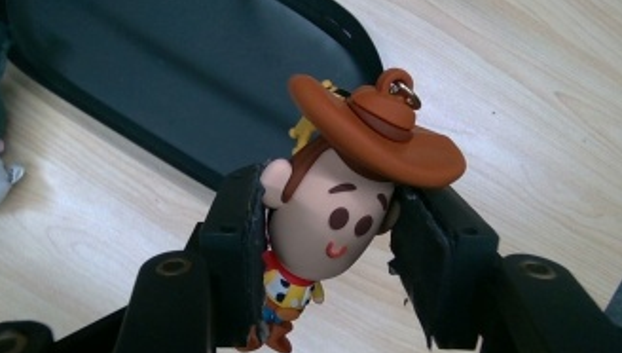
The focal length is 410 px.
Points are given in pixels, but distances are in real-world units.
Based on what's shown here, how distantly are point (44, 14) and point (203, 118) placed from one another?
140 mm

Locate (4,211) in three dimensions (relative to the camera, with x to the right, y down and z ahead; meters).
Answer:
(-0.227, 0.026, 0.295)

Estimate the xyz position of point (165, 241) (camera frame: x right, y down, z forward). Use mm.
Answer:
(-108, 49, 303)

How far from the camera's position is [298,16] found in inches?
12.19

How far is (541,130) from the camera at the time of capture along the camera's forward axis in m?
0.325

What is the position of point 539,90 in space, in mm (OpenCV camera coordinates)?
(177, -67, 326)

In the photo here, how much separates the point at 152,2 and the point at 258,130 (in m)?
0.122

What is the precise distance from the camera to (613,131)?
330 millimetres

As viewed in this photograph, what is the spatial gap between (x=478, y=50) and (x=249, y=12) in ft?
0.581

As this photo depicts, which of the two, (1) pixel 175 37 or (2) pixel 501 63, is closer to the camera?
(1) pixel 175 37

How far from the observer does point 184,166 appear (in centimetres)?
30.2

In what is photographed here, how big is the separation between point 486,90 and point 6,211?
14.67 inches

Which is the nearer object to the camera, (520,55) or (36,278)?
(36,278)

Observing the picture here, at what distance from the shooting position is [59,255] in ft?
0.976

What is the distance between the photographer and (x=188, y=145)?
0.995 feet

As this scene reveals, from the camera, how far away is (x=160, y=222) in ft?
0.994

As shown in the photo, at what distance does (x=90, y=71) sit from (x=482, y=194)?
31.0 centimetres

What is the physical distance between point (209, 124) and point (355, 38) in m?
0.125

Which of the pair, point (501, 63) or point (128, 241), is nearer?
point (128, 241)

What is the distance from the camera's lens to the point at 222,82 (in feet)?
1.002

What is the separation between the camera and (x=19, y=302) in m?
0.295
